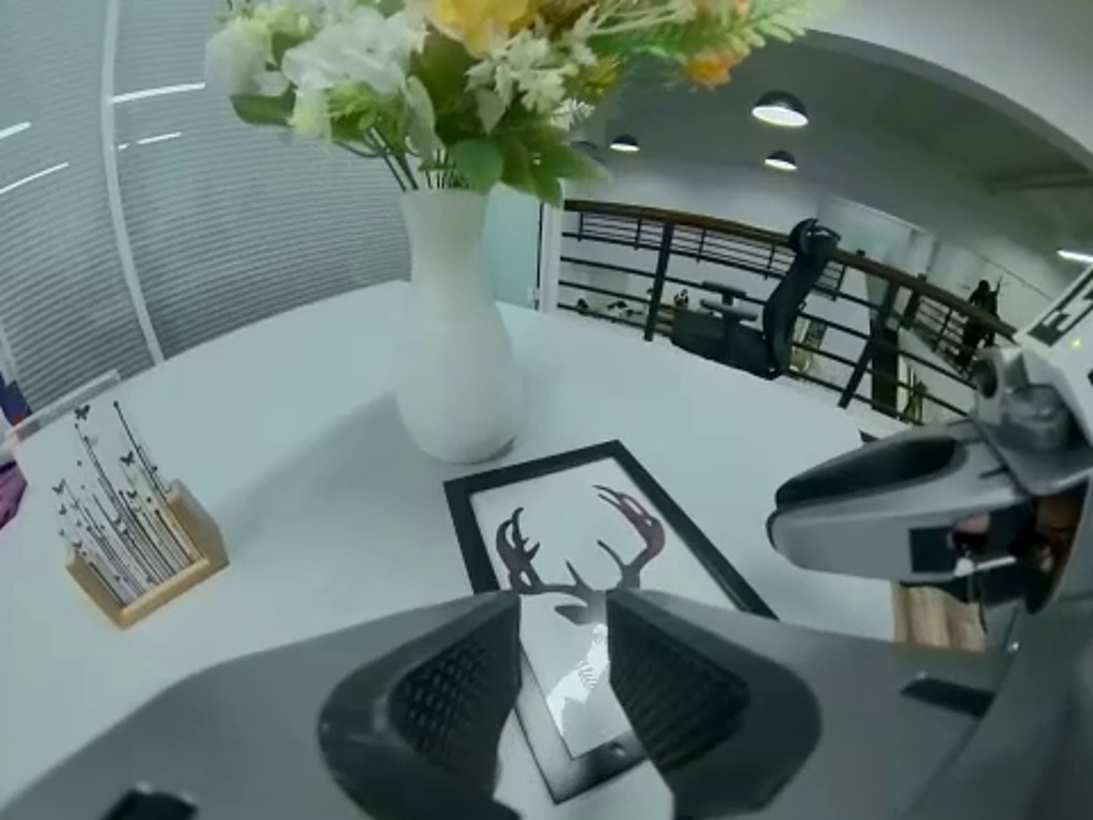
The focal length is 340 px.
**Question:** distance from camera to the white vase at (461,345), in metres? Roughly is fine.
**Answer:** 0.22 metres

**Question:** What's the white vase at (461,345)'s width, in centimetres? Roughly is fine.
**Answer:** 7 centimetres

